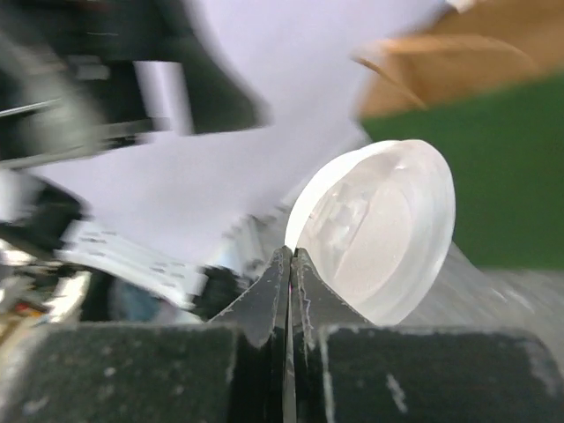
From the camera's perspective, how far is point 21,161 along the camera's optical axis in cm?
18.4

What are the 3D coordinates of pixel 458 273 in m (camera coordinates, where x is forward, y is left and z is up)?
(0.474, -0.224, -0.079)

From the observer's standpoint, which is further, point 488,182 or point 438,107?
point 488,182

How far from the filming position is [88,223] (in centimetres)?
55.7

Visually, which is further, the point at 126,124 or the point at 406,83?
the point at 406,83

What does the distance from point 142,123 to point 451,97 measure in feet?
0.68

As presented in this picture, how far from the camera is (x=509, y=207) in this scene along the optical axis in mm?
332

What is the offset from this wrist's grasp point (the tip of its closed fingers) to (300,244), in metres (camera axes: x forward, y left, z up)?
(-0.006, -0.004, 0.005)

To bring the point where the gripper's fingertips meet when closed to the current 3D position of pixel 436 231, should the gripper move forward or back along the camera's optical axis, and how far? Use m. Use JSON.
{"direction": "forward", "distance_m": 0.029}

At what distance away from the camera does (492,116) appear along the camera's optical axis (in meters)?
0.25

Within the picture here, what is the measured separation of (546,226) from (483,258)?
0.10 meters

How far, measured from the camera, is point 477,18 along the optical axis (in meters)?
0.32

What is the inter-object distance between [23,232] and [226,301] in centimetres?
29.0

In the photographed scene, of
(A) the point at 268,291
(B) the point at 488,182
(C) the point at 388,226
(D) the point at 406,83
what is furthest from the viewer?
(D) the point at 406,83

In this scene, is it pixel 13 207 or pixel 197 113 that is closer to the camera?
pixel 197 113

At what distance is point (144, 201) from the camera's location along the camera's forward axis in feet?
2.80

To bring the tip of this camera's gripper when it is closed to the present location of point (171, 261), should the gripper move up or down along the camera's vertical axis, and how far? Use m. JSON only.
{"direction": "down", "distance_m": 0.059}

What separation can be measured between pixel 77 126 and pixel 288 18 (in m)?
0.67

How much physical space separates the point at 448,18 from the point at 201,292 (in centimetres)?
47.0

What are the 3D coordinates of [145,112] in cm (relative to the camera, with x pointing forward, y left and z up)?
(25.1, 8.9, 6.5)

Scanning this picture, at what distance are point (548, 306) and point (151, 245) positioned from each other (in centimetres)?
79.3

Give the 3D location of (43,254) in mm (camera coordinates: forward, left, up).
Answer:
(517, 319, -57)

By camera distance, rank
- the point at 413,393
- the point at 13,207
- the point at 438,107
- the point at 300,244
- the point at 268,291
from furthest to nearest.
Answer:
the point at 13,207, the point at 438,107, the point at 300,244, the point at 268,291, the point at 413,393

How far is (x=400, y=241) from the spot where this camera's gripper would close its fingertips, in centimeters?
6.1

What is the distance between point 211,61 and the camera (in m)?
0.23

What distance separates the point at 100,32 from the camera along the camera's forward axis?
0.744ft

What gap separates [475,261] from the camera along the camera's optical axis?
17.44 inches
